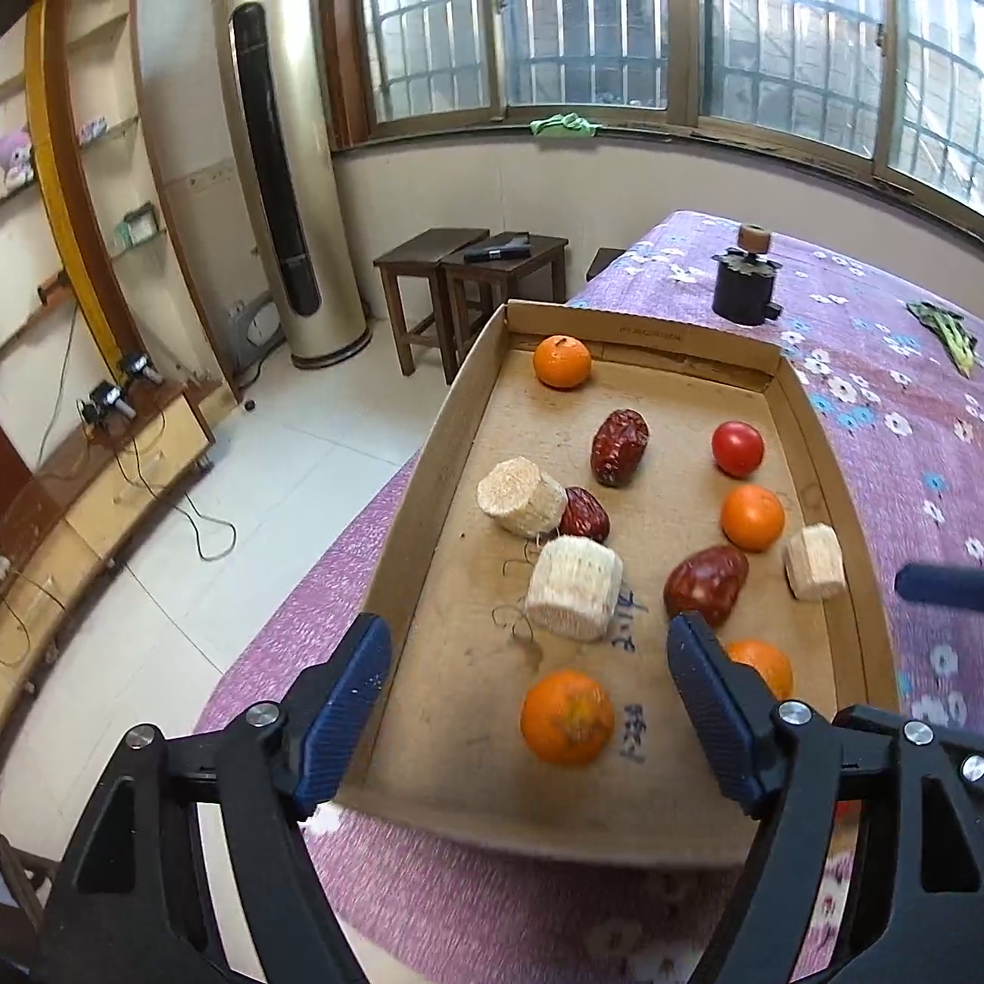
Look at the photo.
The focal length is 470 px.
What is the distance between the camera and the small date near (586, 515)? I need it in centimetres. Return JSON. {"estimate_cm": 20.2}
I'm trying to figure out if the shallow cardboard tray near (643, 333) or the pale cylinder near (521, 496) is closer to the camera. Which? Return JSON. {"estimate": "pale cylinder"}
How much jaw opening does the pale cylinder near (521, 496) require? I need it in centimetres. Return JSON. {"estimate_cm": 3.9}
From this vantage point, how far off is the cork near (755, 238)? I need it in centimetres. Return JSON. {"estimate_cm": 34.2}
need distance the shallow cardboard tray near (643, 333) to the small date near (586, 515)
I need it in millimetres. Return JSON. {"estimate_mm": 164}
